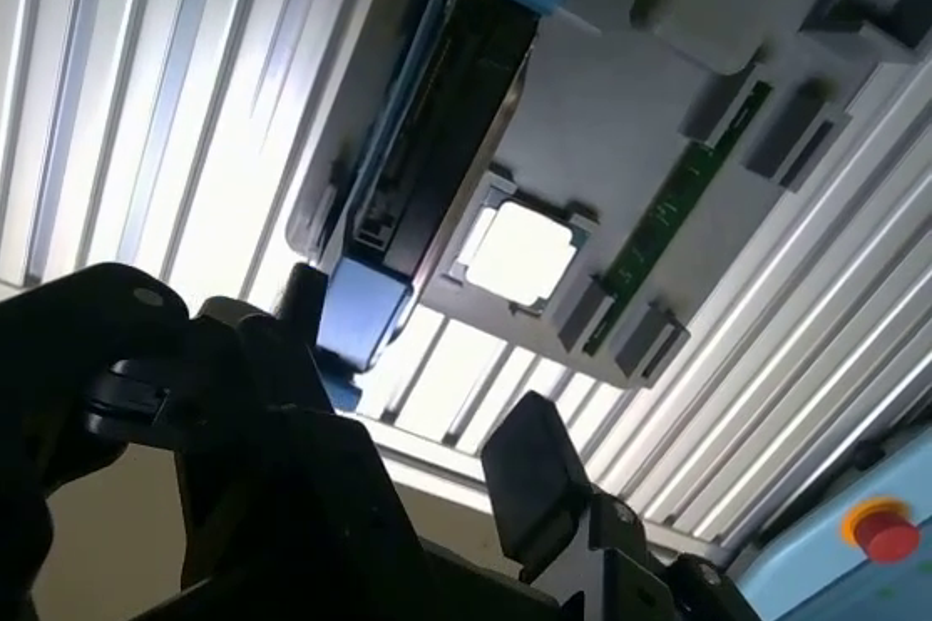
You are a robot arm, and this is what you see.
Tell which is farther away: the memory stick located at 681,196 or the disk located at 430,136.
the memory stick
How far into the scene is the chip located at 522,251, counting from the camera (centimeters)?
30.1 centimeters
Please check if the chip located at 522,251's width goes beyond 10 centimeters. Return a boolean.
false
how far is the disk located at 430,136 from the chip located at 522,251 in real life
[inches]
6.1 inches
